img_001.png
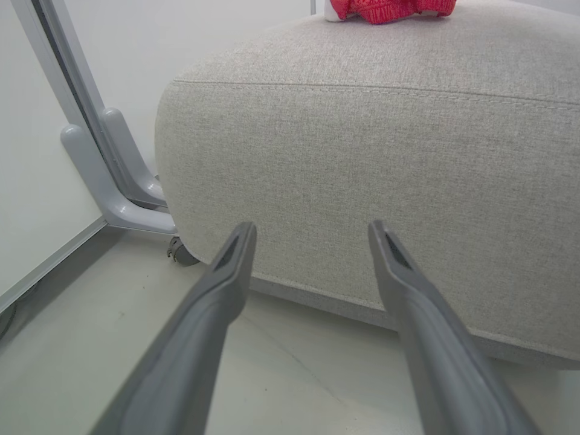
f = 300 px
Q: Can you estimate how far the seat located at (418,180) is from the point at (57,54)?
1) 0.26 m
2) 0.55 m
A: 2
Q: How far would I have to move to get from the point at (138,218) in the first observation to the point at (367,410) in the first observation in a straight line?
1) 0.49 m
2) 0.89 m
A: 1
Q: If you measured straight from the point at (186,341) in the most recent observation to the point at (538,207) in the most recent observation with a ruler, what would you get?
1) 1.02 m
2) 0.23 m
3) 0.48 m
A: 2
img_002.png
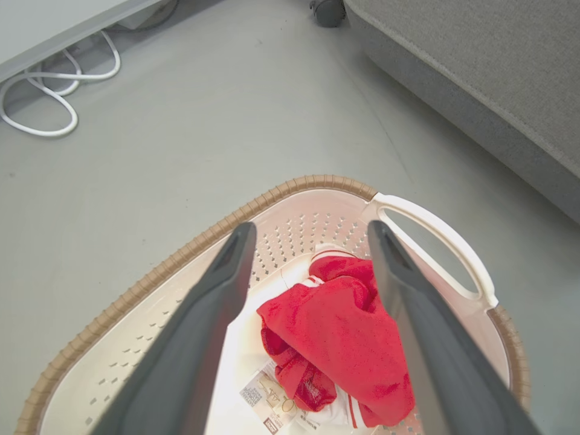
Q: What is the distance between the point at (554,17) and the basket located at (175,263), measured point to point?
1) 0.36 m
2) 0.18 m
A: 1
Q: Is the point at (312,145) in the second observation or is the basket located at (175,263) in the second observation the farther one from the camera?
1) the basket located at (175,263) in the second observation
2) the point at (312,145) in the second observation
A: 2
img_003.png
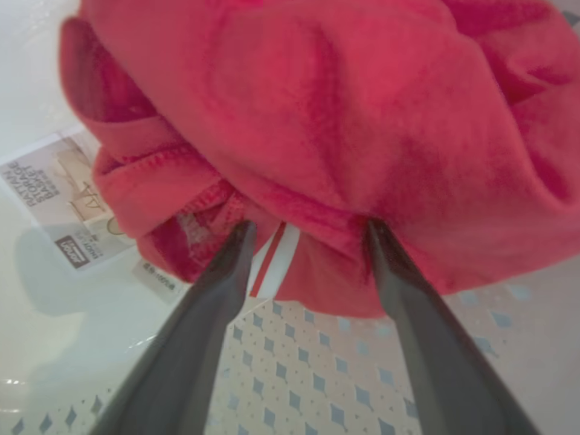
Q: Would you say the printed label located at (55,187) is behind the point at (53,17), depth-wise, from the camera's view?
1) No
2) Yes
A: 2
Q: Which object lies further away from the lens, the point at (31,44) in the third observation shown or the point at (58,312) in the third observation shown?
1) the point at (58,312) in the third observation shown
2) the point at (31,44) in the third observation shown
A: 1
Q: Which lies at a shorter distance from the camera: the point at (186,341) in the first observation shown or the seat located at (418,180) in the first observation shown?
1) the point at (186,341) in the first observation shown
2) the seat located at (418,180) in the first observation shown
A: 1
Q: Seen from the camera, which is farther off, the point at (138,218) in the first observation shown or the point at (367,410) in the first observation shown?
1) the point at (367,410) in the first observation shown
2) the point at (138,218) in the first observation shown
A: 2
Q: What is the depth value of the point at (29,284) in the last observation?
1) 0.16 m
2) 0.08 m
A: 1
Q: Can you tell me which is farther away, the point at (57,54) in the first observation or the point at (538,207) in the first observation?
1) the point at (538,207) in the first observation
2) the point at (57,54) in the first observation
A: 2
